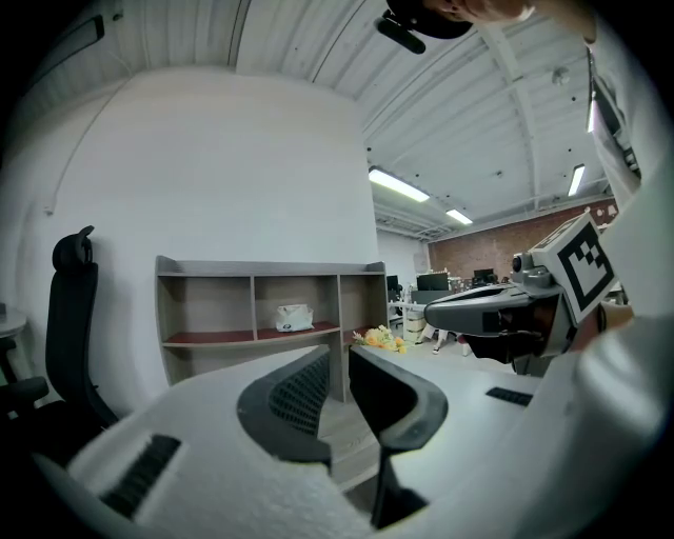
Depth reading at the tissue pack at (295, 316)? 0.55 metres
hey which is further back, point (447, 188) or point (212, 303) point (447, 188)
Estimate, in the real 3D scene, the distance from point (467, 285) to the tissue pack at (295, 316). 2.66 metres
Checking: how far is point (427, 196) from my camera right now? 2.05 metres
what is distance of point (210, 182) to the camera 0.51 metres
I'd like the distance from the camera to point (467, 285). 2.09 metres
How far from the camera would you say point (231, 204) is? 0.55 metres
